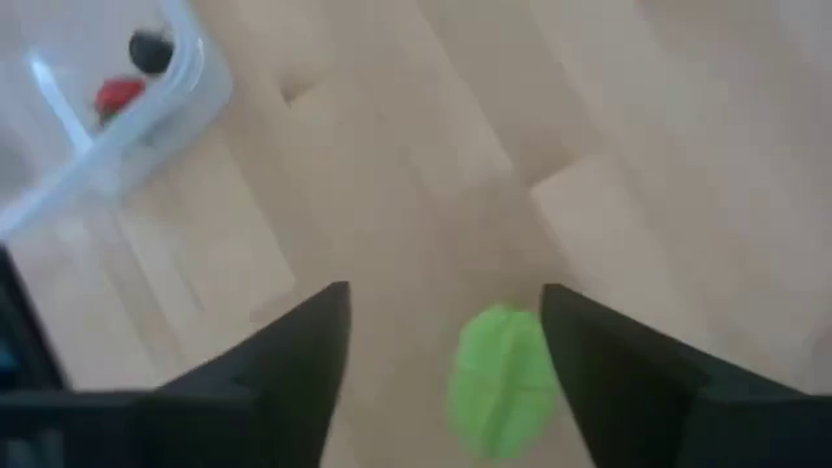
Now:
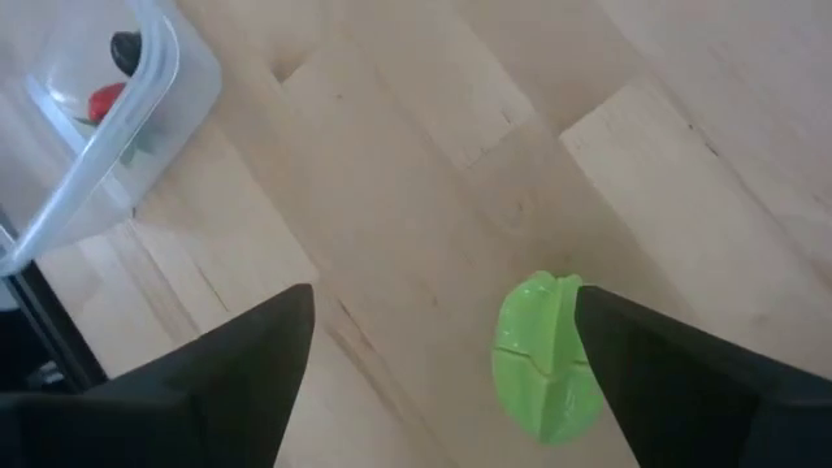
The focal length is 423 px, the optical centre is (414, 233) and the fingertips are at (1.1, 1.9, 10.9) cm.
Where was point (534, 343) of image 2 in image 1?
[488, 367]
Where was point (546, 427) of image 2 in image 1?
[491, 443]
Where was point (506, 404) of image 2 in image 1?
[457, 419]
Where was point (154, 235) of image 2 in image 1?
[135, 225]
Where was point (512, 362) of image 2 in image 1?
[468, 380]
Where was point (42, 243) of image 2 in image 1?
[31, 221]
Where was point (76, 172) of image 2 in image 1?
[83, 157]
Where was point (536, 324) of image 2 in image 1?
[492, 349]
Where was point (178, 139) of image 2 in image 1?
[181, 138]
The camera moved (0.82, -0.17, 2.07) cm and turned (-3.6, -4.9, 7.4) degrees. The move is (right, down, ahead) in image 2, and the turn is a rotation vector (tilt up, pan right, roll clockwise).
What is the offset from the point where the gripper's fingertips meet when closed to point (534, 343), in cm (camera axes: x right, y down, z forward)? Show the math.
Same point in image 1: (488, 367)
Lens distortion: small
Corrected for the turn = (488, 367) rotated by (3.6, 4.9, -7.4) degrees = (539, 328)
Parallax in y = 328 − 343 = -15 px
Pixels from centre = 328 − 233 = 95 px
Depth = (focal length × move down − pixels from centre × move ahead) ÷ parallax = (423 × (-0.17) − 95 × 2.07) ÷ (-15) = (-71.91 − 196.65) ÷ (-15) = -268.56 ÷ (-15) = 17.9 cm
Right of the camera = (x − centre x) × depth ÷ focal length = (534 − 414) × 17.9 ÷ 423 = 5.1 cm
Down from the camera = (y − centre y) × depth ÷ focal length = (343 − 233) × 17.9 ÷ 423 = 4.7 cm
Offset = (right, down, depth) − fingertips = (5.1, 4.7, 17.9) − (1.1, 1.9, 10.9) = (4.0, 2.8, 7.0) cm
Between the fingers? no
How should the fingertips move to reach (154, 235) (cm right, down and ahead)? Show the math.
Same point in image 1: (135, 225)
Lens distortion: small
Corrected for the turn = (135, 225) rotated by (3.6, 4.9, -7.4) degrees = (184, 231)
Parallax in x = 184 − 154 = 30 px
Pixels from centre = 184 − 414 = -230 px
Depth = (focal length × move right − pixels from centre × move ahead) ÷ parallax = (423 × 0.82 − (-230) × 2.07) ÷ 30 = (346.86 − (-476.1)) ÷ 30 = 822.96 ÷ 30 = 27.4 cm
Right of the camera ≈ -17.0 cm
Down from the camera ≈ 0.2 cm
Offset = (right, down, depth) − fingertips = (-17.0, 0.2, 27.4) − (1.1, 1.9, 10.9) = (-18.1, -1.7, 16.5) cm
Between the fingers? no
